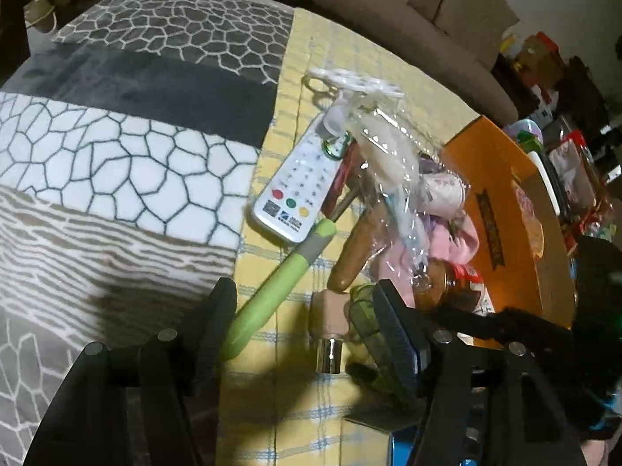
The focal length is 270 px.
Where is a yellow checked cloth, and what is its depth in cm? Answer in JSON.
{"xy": [283, 411], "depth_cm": 14.4}
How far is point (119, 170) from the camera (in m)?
0.168
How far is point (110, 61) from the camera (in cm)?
19.8
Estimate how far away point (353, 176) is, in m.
0.234
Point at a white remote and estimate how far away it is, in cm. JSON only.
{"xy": [287, 206], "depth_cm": 19.1}
